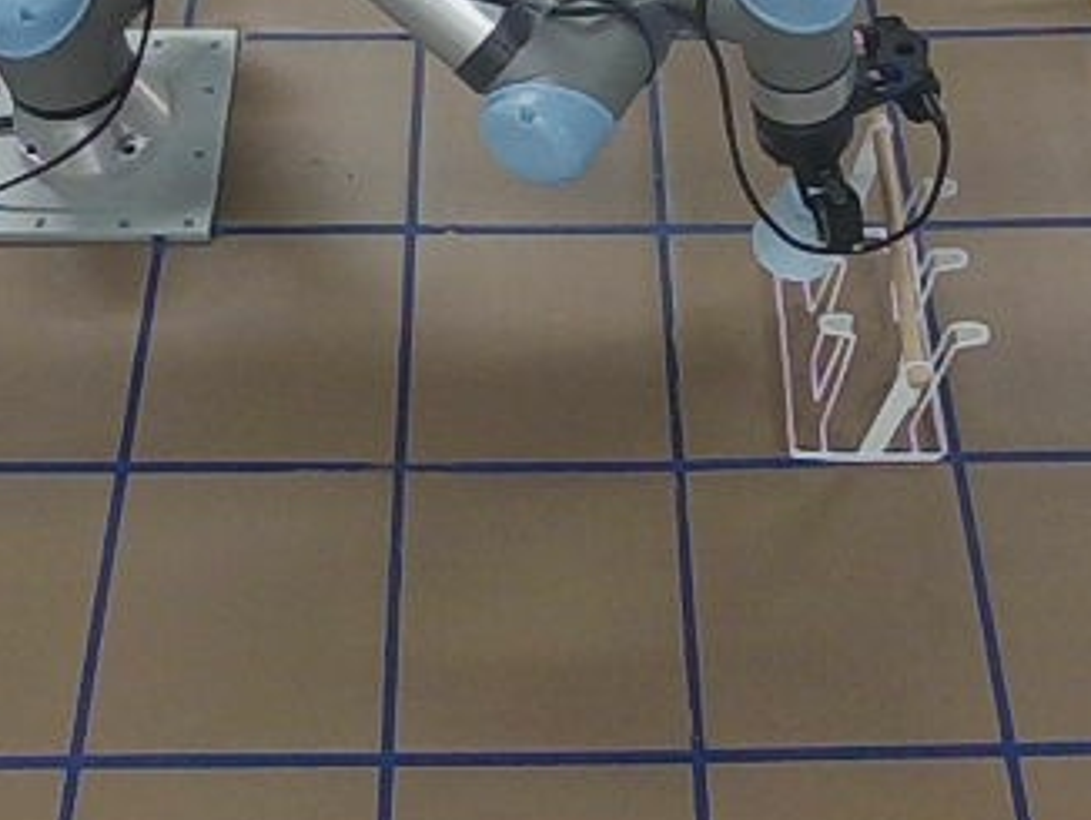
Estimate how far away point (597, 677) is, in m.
0.973
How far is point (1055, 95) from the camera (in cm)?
125.5
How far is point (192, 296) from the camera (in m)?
1.148
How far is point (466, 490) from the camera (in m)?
1.053
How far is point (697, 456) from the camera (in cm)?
106.2
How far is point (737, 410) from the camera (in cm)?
108.6
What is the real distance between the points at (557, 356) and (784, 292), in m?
0.219
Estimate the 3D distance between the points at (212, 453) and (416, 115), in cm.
39.8
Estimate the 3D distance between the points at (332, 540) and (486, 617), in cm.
14.5
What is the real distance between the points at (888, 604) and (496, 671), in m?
0.321
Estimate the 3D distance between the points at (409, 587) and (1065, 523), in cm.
54.7
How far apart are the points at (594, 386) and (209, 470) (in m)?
0.341
